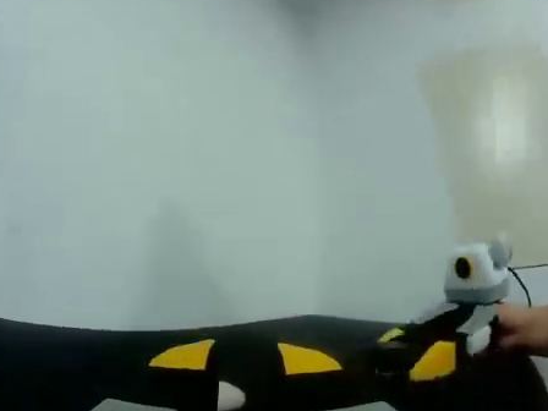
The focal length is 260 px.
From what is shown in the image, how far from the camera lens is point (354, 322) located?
2.317 feet

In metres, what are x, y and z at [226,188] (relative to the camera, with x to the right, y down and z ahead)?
(-0.129, -0.046, 0.706)

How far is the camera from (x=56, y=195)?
38.3 centimetres

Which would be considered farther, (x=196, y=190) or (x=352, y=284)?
(x=352, y=284)

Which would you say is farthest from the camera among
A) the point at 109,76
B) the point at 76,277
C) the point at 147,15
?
the point at 147,15

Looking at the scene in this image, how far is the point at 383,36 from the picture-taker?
0.914 m

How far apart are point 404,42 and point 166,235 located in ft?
3.770

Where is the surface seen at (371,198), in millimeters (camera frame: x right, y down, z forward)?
(337, -27, 855)

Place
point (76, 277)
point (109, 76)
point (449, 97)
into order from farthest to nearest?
point (449, 97) > point (109, 76) > point (76, 277)

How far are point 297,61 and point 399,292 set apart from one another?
105.3 centimetres

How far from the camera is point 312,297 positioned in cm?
89.4

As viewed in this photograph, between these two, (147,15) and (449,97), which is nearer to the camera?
(147,15)

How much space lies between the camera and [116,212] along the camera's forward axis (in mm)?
483

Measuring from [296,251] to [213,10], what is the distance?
97.3 cm

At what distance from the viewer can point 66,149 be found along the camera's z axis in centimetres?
40.6

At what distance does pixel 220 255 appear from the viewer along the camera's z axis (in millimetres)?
659

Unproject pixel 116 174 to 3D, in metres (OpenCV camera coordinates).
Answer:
(-0.343, -0.075, 0.493)

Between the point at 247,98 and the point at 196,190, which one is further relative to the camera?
the point at 247,98

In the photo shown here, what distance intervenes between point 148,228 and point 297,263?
1.684ft

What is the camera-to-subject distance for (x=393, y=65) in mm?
869

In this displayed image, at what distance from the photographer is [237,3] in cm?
89.5

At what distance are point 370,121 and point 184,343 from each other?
933 millimetres

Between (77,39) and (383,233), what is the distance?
41.98 inches
